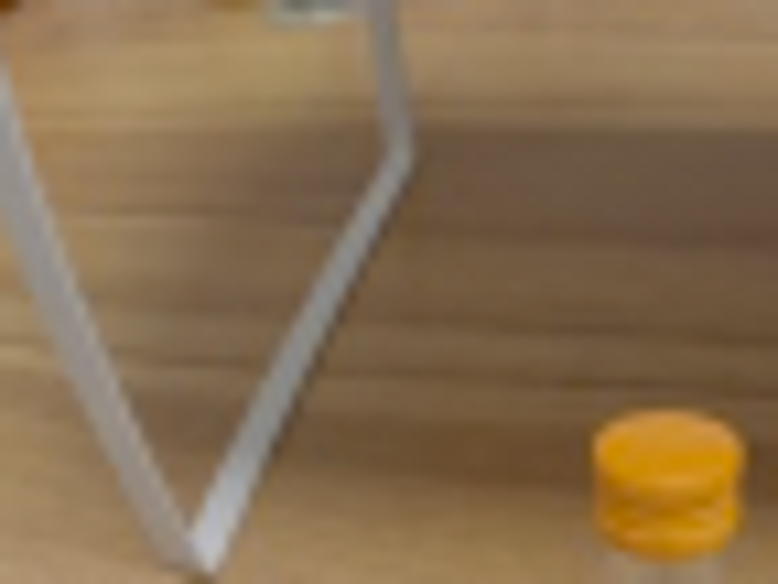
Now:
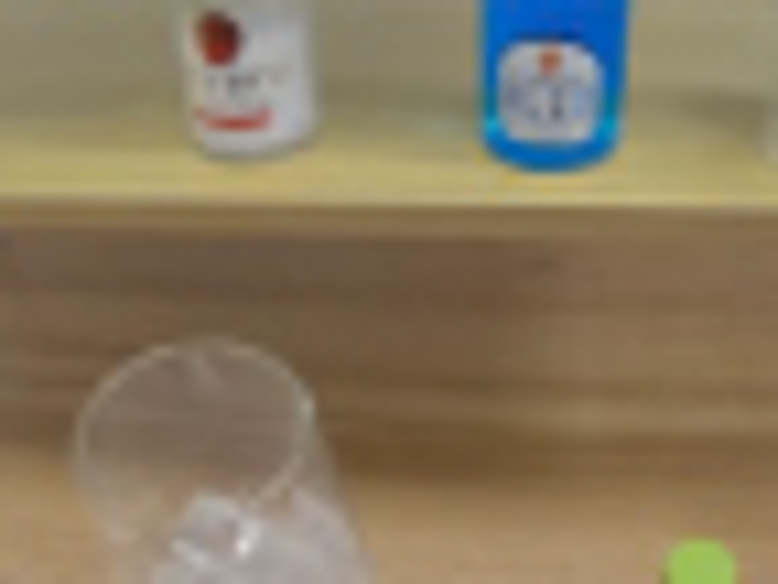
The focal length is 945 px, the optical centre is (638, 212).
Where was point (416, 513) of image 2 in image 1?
out of view
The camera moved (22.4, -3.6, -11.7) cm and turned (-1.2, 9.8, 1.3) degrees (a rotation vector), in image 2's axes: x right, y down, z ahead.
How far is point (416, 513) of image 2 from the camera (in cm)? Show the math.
In image 1: out of view, so can't triangulate
Depth by eye: about 34.5 cm
